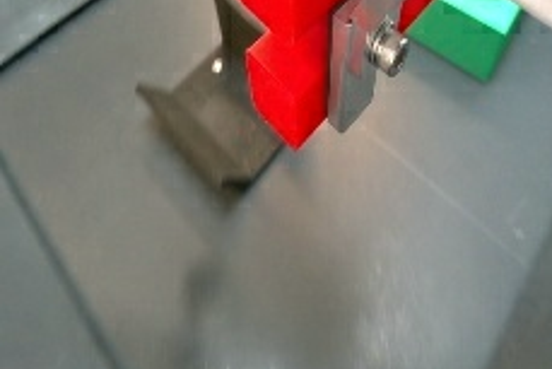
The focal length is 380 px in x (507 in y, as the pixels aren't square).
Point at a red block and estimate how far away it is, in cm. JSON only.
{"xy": [288, 83], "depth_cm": 12.4}
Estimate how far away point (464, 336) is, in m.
0.268
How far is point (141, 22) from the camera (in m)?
0.437
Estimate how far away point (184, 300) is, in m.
0.290
